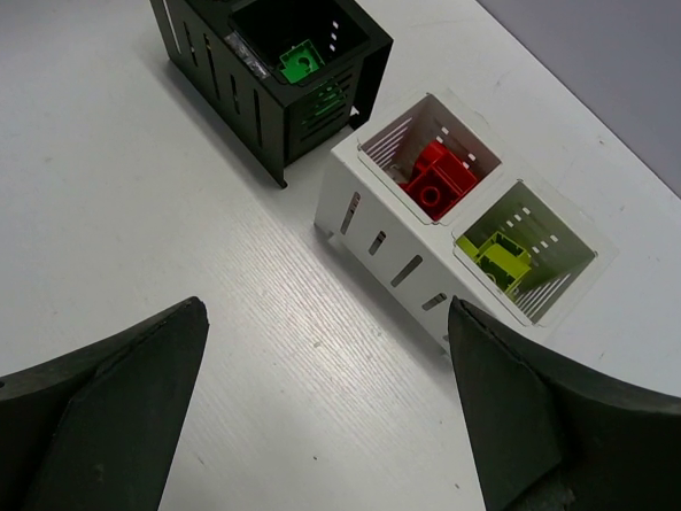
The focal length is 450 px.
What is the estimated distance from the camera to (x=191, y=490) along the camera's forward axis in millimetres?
346

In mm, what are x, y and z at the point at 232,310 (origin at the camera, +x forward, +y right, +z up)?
(393, -94, -48)

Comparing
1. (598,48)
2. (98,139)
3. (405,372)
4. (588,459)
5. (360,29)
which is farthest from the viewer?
(598,48)

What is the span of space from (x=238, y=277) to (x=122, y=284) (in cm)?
9.8

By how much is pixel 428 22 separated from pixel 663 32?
0.235m

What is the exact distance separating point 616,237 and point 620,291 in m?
0.059

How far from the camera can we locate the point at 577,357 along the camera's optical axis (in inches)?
16.52

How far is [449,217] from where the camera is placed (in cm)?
30.0

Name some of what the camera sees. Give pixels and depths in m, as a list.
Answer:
- white container [374, 241]: 0.349 m
- black container [225, 63]: 0.346 m

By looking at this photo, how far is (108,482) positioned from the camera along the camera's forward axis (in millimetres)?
90

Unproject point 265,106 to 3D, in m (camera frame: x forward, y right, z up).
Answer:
(0.336, -0.056, 0.111)

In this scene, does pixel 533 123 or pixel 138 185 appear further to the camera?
pixel 533 123

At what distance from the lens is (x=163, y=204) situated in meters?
0.415

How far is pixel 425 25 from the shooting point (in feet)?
1.711

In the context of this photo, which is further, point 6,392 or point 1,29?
point 1,29

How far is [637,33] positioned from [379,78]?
0.866 ft

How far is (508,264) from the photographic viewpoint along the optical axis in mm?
328

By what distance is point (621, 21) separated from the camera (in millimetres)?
431
